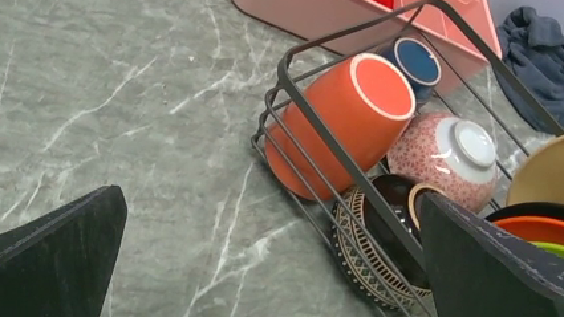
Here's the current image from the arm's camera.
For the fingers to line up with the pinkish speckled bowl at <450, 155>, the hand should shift fourteen centimetres right.
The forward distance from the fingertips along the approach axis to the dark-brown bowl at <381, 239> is eleven centimetres.
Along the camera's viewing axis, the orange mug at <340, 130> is thirty-six centimetres out.
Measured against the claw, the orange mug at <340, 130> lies right.
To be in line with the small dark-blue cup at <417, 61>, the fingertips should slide eleven centimetres right.
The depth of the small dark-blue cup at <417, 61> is forty-five centimetres.
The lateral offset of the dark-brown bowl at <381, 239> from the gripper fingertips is seven centimetres right.
